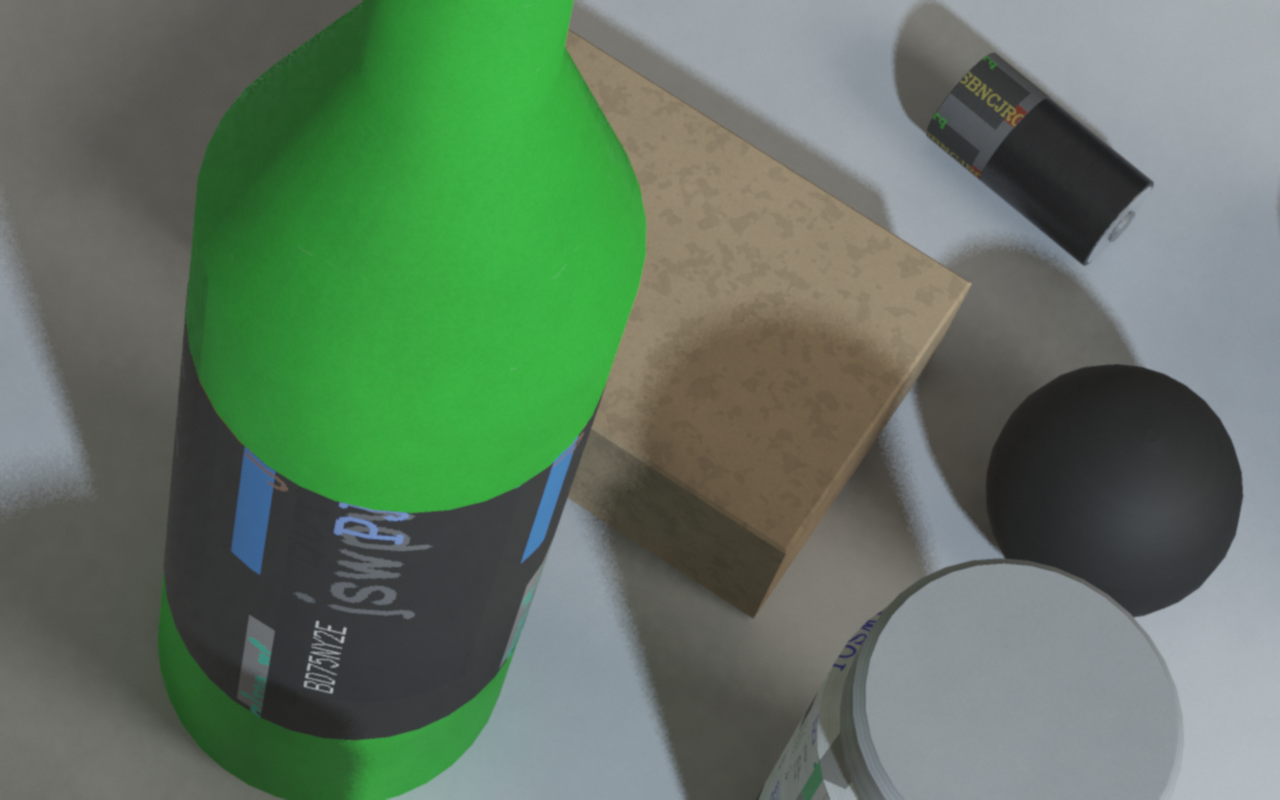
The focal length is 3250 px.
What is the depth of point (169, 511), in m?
0.638
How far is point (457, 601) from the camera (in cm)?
60.1
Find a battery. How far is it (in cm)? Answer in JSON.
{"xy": [1039, 158], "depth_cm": 76.6}
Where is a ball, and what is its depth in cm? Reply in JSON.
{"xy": [1117, 484], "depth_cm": 69.5}
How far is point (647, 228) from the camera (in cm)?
72.4
